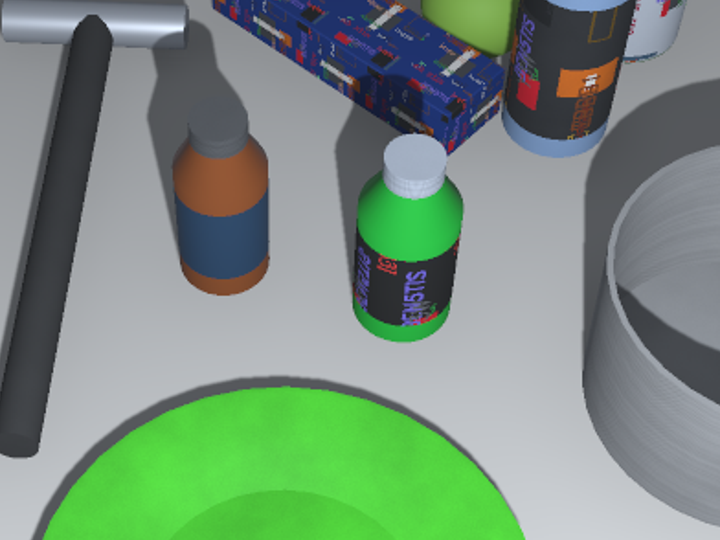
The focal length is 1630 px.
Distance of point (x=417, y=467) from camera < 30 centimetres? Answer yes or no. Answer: No
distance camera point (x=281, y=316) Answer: 87.1 centimetres
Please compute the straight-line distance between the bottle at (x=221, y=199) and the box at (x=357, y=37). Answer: 17.6 centimetres
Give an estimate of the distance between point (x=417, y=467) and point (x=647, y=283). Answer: 17.5 centimetres
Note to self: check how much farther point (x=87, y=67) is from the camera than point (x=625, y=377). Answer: 16.6 centimetres
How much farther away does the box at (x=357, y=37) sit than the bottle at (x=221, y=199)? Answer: 13.0 centimetres
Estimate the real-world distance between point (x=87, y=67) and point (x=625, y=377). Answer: 36.7 centimetres
